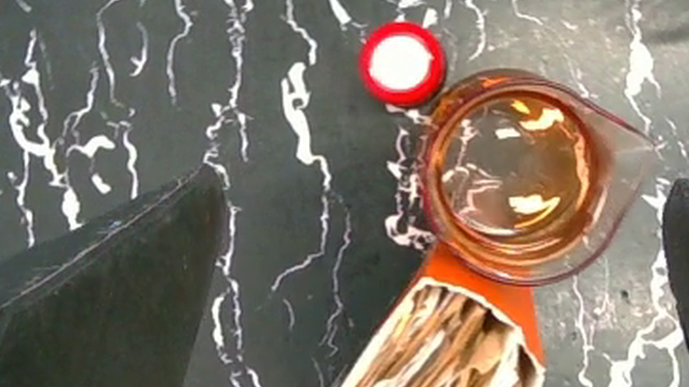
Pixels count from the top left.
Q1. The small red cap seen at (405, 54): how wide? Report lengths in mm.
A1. Approximately 34 millimetres.

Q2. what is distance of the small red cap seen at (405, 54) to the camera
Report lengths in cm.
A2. Approximately 31.2 centimetres.

